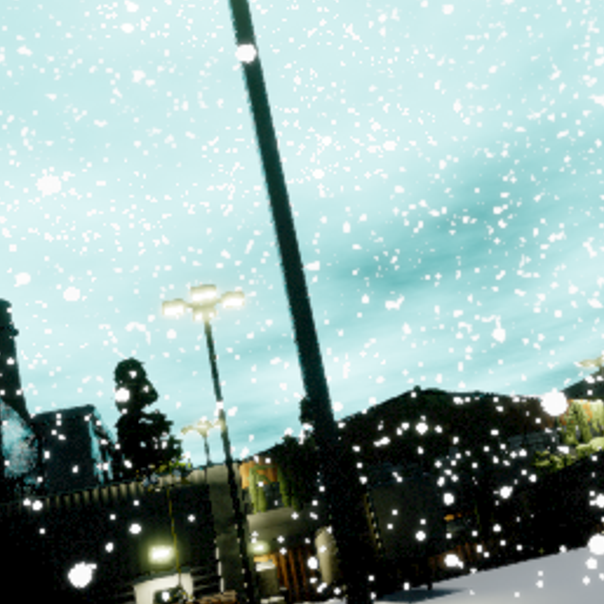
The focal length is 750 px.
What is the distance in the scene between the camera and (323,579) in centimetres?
4040

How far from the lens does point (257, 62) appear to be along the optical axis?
7570 mm

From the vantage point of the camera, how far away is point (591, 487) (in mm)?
34806

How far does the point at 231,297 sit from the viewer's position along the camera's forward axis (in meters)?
22.8

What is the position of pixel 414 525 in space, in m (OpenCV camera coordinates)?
(4.18, 8.14, 27.20)

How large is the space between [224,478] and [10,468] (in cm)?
1307

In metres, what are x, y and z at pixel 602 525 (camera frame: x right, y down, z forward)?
(17.88, 13.22, 43.54)

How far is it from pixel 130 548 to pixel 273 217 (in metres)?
16.4

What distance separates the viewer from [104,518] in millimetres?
21087

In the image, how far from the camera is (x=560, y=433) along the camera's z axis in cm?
4507

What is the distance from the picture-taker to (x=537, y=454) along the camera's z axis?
4430 cm

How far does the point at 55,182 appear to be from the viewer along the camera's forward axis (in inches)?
214

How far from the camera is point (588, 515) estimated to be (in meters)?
35.4

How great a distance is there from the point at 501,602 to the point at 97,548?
11.1 m

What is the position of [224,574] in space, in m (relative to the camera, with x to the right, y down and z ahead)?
(-2.06, 7.46, 20.73)
